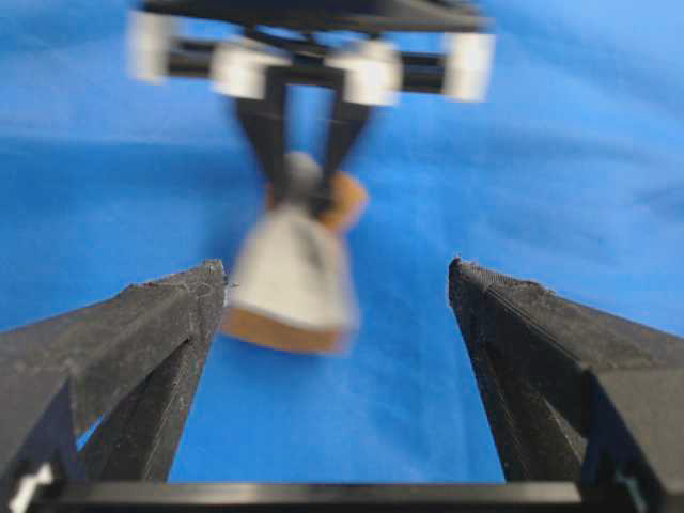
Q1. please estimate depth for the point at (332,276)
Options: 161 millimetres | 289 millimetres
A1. 289 millimetres

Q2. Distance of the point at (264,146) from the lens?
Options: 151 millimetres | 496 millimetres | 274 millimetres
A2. 274 millimetres

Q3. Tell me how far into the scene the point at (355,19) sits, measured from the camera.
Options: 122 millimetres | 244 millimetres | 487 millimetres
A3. 244 millimetres

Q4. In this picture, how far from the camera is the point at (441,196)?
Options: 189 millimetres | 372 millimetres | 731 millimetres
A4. 372 millimetres

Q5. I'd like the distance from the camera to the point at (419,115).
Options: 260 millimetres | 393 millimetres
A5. 393 millimetres

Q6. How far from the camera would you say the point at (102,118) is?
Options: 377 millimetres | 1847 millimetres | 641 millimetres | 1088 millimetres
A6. 377 millimetres

